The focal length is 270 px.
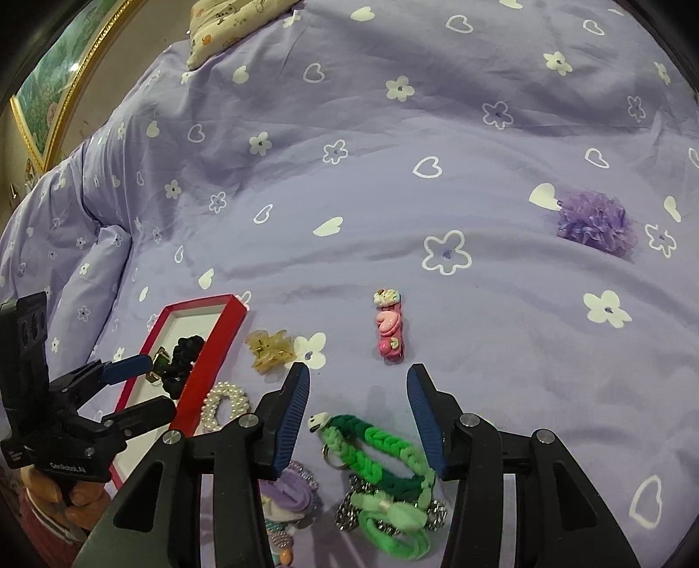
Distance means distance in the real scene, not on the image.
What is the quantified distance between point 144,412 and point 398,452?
15.3 centimetres

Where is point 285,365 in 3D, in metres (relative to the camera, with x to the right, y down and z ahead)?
(-0.060, 0.056, 0.221)

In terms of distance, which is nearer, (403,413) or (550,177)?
(403,413)

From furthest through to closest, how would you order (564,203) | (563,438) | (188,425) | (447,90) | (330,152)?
1. (330,152)
2. (447,90)
3. (188,425)
4. (564,203)
5. (563,438)

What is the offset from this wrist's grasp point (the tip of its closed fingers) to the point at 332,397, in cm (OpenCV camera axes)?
(-1.7, 3.4, 5.6)

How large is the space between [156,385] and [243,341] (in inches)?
7.23

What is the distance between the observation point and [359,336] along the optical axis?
0.679 feet

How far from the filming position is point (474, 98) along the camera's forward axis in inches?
10.08

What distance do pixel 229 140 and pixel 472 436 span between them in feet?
1.692

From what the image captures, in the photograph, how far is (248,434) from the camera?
6.7cm

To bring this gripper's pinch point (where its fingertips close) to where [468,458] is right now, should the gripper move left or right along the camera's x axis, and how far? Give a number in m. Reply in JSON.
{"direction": "right", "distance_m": 0.031}

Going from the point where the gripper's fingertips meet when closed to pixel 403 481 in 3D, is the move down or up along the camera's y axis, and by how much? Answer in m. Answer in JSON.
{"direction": "down", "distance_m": 0.063}

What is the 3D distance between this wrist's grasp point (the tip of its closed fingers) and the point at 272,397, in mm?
50

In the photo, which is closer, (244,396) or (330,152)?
(244,396)

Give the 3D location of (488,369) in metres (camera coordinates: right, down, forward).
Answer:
(0.084, 0.044, 0.152)

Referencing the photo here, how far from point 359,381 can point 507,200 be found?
0.224m

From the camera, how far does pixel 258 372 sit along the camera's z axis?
229 millimetres

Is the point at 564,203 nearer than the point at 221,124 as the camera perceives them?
Yes

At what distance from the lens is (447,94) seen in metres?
0.270

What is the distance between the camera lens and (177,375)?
10.21 inches

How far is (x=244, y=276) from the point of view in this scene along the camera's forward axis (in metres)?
0.332

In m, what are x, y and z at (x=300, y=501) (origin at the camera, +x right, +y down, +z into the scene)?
(-0.033, 0.122, 0.127)

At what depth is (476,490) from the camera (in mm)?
49

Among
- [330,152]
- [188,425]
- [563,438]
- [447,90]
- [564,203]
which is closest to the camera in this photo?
[563,438]

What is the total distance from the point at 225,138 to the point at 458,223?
0.419m

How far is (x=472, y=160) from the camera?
0.266 metres

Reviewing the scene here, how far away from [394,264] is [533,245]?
0.403ft
